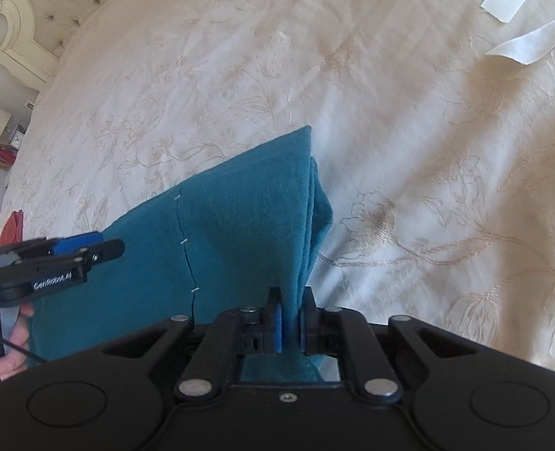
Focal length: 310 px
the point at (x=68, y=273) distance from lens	203 mm
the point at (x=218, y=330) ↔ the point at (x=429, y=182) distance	157 mm
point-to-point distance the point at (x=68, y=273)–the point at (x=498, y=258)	288 mm
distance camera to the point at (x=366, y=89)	226 mm
